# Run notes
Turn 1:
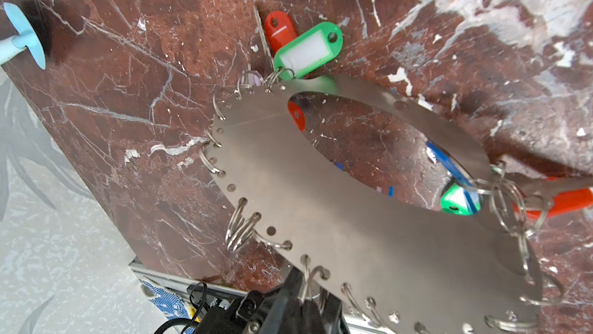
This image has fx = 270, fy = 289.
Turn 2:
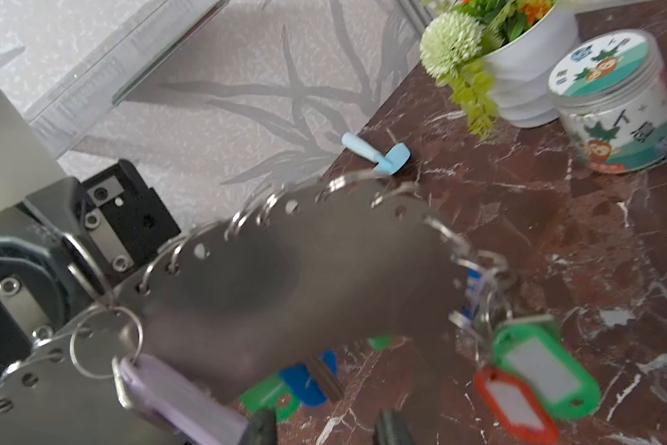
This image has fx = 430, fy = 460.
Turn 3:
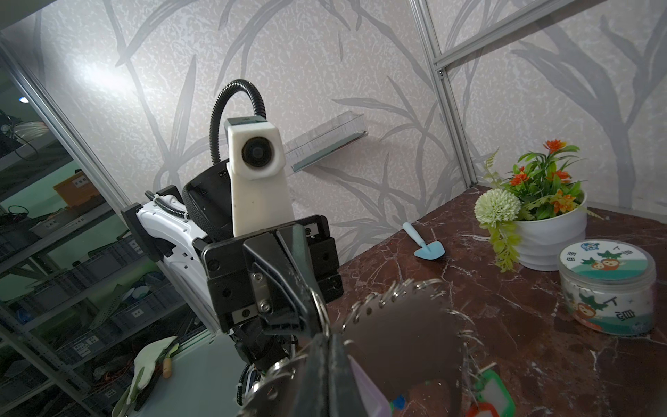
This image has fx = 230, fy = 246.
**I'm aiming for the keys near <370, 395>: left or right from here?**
right

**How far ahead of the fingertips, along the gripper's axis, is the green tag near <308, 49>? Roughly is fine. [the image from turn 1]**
12cm

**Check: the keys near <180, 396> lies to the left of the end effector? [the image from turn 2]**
yes

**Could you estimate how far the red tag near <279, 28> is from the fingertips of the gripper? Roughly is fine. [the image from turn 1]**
16cm

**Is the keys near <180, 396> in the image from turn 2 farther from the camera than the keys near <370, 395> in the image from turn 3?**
yes

